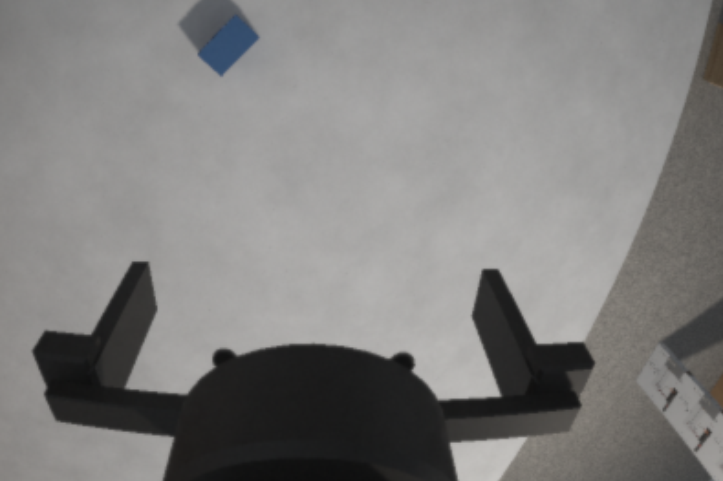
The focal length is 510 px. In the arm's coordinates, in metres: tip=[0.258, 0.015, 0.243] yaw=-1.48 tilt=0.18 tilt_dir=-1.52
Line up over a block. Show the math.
Block: pixel (227, 44)
Spot straight below the gripper: (257, 86)
Error right in the picture ≈ -0.023 m
Error up in the picture ≈ 0.037 m
Picture right, in the arm's axes = (cos(yaw), sin(yaw)) = (cos(-1.48), sin(-1.48)) = (0.091, -0.996)
Picture up, in the arm's axes = (-sin(yaw), cos(yaw)) = (0.996, 0.091)
Move = error right × picture right + error up × picture up = -0.023 × (0.091, -0.996) + 0.037 × (0.996, 0.091) = (0.035, 0.026) m
New position = tip + move = (0.258, 0.015) + (0.035, 0.026) = (0.293, 0.041) m
Distance to move = √(0.035² + 0.026²) = 0.044 m
Lined up before the move (within 0.02 m)? 0.044 ≥ 0.02, so no
